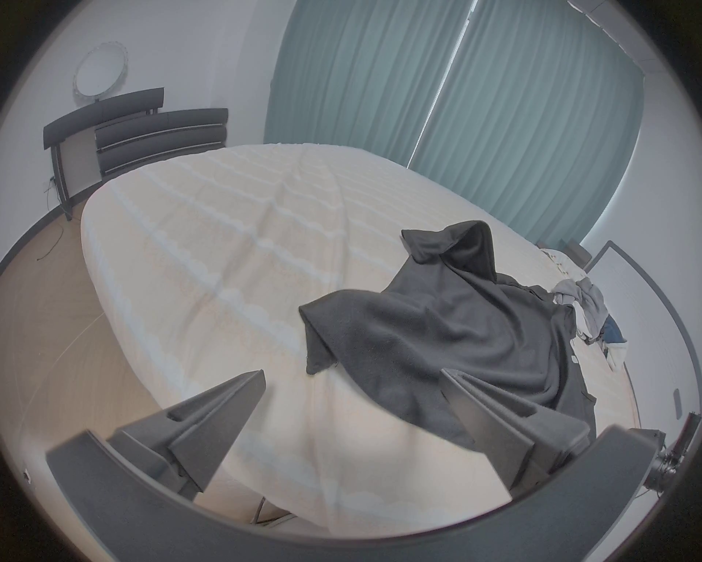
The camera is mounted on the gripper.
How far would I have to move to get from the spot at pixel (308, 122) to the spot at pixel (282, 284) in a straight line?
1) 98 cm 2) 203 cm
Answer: 2) 203 cm
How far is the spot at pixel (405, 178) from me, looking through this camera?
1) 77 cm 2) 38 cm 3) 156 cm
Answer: 1) 77 cm
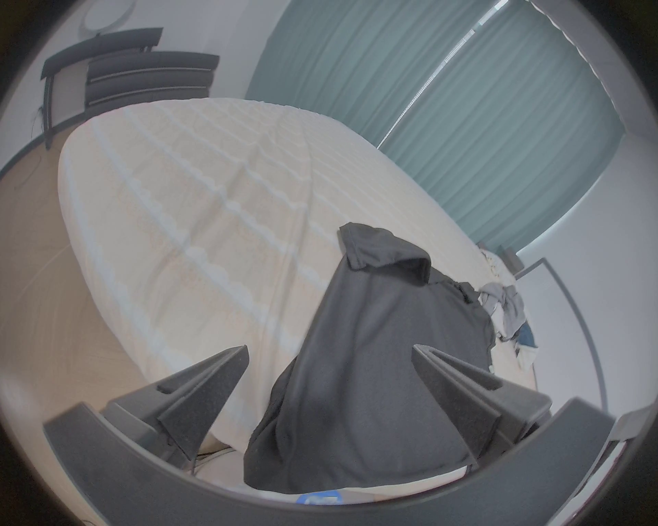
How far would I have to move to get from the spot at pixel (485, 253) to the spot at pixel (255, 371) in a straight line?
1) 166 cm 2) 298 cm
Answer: 1) 166 cm
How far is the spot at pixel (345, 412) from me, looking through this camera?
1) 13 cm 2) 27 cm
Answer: 1) 13 cm
